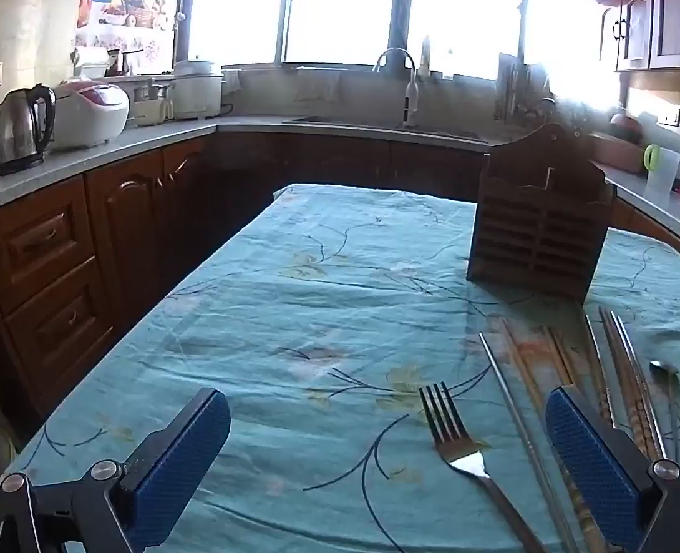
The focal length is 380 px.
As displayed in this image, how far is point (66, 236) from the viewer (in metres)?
0.796

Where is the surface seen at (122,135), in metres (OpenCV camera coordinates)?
(-0.840, -0.528, 1.227)

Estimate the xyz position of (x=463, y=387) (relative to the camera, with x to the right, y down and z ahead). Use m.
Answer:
(0.086, 0.078, 0.254)

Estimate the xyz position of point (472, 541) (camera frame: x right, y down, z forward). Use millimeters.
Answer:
(61, 131, 148)

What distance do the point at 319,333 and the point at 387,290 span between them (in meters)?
0.097

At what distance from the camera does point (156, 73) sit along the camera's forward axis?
167.6cm

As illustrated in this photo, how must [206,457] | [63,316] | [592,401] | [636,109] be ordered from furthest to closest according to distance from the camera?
[636,109], [63,316], [592,401], [206,457]

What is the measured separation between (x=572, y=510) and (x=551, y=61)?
2185mm

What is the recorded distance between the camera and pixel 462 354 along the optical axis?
0.940 ft

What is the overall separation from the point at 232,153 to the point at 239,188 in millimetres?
147

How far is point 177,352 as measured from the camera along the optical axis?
0.271 meters

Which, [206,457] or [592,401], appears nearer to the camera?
[206,457]

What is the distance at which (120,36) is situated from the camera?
143.9 centimetres

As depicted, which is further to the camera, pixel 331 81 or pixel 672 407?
pixel 331 81

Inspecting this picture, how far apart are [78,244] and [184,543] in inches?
37.78

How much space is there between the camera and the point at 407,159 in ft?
4.383

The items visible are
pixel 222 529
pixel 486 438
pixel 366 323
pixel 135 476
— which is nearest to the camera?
pixel 135 476

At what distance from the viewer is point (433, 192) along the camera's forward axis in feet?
4.505

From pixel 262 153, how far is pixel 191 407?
1.457 metres

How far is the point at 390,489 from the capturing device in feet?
0.592

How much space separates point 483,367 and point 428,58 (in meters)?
1.780

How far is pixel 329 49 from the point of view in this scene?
1.873 meters

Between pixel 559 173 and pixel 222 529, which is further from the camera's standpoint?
pixel 559 173
